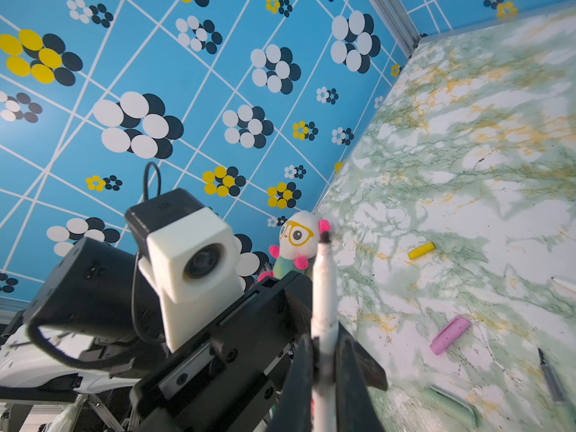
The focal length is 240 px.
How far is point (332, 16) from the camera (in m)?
0.561
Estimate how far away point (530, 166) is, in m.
0.317
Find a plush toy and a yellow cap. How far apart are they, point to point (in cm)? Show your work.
Plush toy: at (297, 239), depth ≈ 52.5 cm
Yellow cap: at (421, 250), depth ≈ 37.1 cm
Gap in the image plane ≈ 20.1 cm
Depth gap = 52.5 − 37.1 = 15.4 cm
Total distance = √(gap in the image plane² + depth gap²) = √(20.1² + 15.4²) = 25.3 cm
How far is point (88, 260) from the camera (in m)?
0.154
